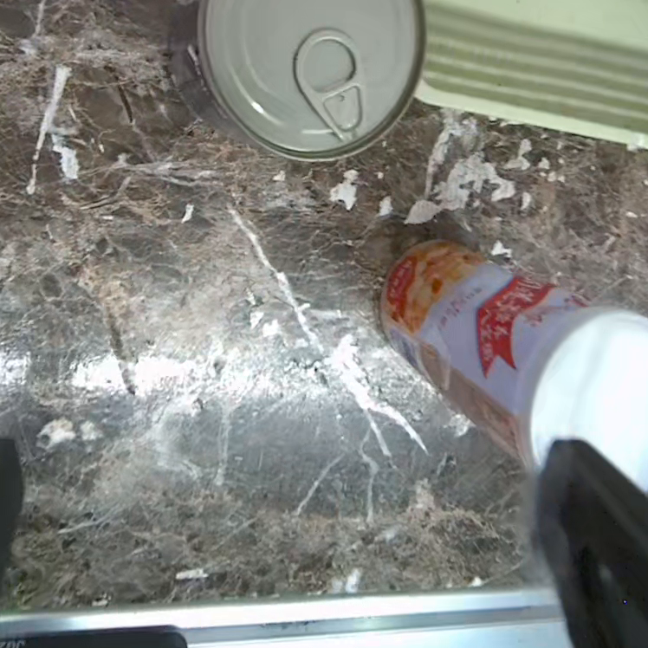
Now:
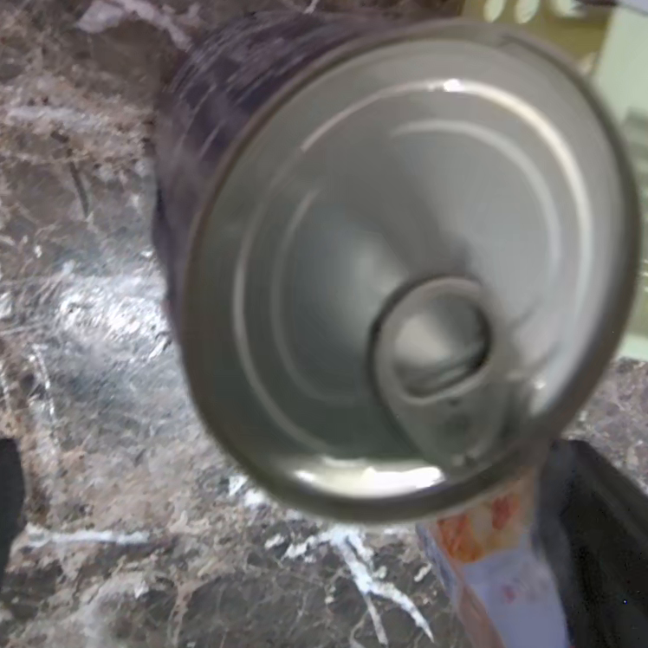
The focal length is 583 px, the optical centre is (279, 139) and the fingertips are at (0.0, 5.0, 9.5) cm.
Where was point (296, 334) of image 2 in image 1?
[256, 59]
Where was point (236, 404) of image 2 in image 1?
[228, 91]
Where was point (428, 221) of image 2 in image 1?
[313, 2]
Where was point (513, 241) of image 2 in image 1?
[357, 12]
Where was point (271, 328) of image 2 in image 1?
[243, 56]
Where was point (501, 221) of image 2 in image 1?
[349, 2]
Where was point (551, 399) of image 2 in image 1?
[393, 99]
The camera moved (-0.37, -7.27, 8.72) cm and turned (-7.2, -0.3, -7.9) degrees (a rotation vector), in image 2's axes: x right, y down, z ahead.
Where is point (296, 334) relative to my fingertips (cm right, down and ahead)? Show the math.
In image 1: (256, 59)
Lens distortion: small
Corrected for the turn = (256, 59) rotated by (7.2, 0.3, 7.9) degrees = (275, -19)
Parallax in y = -19 - 334 = -353 px
Pixels from centre = -19 - 139 = -158 px
Depth = (focal length * move down - pixels from centre * move ahead) / parallax = (583 * (-7.27) - (-158) * 8.72) / (-353) = (-4238.41 - (-1377.76)) / (-353) = -2860.65 / (-353) = 8.1 cm
Right of the camera ≈ 0.2 cm
Down from the camera ≈ 2.5 cm
Offset = (right, down, depth) - fingertips = (0.2, 2.5, 8.1) - (0.0, 5.0, 9.5) = (0.2, -2.5, -1.4) cm
Between the fingers? no
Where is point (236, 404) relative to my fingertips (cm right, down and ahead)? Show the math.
In image 1: (228, 91)
Lens distortion: small
Corrected for the turn = (228, 91) rotated by (7.2, 0.3, 7.9) degrees = (242, 10)
Parallax in y = 10 - 404 = -394 px
Pixels from centre = 10 - 139 = -129 px
Depth = (focal length * move down - pixels from centre * move ahead) / parallax = (583 * (-7.27) - (-129) * 8.72) / (-394) = (-4238.41 - (-1124.88)) / (-394) = -3113.53 / (-394) = 7.9 cm
Right of the camera ≈ -0.6 cm
Down from the camera ≈ 3.4 cm
Offset = (right, down, depth) - fingertips = (-0.6, 3.4, 7.9) - (0.0, 5.0, 9.5) = (-0.6, -1.6, -1.6) cm
Between the fingers? no
